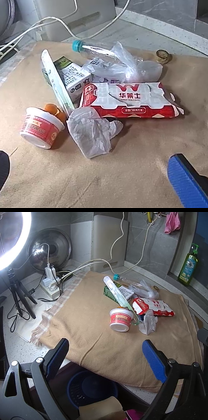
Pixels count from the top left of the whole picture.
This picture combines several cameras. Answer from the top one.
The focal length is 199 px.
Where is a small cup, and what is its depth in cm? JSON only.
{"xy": [40, 127], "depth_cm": 30.4}
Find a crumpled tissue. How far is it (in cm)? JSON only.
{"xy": [93, 134], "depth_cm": 29.0}
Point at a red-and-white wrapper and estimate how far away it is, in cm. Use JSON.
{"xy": [131, 100], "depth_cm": 32.6}
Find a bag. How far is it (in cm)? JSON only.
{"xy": [131, 63], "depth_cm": 38.9}
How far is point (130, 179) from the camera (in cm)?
25.8
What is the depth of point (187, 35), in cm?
49.5
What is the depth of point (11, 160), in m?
0.325
